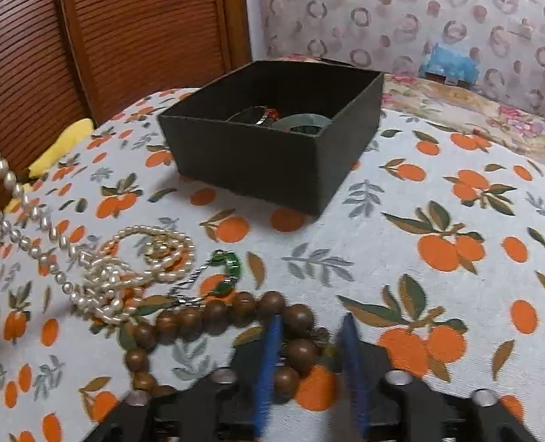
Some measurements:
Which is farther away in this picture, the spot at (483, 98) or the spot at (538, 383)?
spot at (483, 98)
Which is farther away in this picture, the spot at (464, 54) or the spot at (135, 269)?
spot at (464, 54)
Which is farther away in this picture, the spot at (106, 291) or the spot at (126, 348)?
spot at (106, 291)
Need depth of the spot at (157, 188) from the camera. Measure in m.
0.223
